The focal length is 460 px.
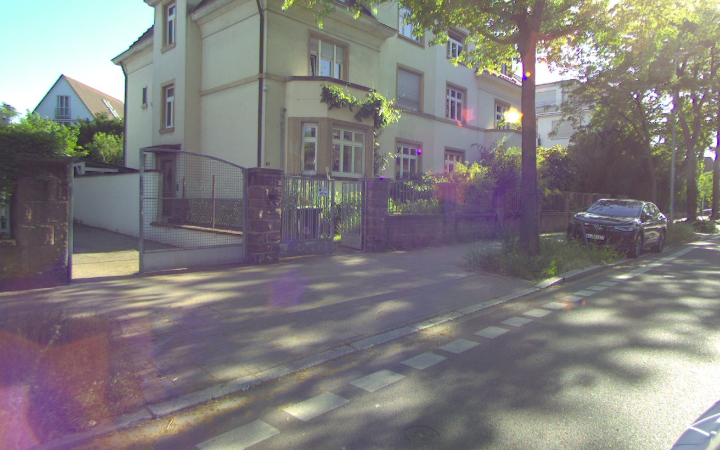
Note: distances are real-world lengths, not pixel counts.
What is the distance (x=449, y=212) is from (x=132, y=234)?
9.30 m

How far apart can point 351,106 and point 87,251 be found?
367 inches

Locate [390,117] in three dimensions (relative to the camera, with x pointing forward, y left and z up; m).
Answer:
(19.27, -1.27, 4.39)

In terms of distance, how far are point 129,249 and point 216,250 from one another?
3.00 meters

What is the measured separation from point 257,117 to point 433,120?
9.82 metres

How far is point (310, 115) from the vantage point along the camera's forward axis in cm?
1503

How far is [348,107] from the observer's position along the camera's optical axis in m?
15.7

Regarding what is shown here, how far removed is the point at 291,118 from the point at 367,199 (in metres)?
5.29

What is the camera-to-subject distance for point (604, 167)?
29106 mm

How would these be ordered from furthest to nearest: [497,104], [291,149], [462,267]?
[497,104] → [291,149] → [462,267]

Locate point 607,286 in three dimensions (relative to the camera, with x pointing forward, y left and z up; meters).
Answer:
(8.61, -4.51, -1.06)

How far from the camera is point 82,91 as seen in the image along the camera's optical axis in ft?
175

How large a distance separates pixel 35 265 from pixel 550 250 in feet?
31.9

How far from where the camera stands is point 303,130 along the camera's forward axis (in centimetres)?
1813

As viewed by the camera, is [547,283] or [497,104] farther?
[497,104]

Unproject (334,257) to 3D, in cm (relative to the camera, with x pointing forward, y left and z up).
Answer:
(977, 56, -67)

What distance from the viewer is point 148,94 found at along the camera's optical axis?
2091 cm

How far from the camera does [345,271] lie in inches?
327

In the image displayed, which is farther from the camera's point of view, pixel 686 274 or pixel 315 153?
pixel 315 153

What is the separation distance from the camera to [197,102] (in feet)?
57.0

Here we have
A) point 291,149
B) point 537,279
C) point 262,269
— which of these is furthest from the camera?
point 291,149

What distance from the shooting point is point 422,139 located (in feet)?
69.5

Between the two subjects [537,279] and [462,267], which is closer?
[537,279]
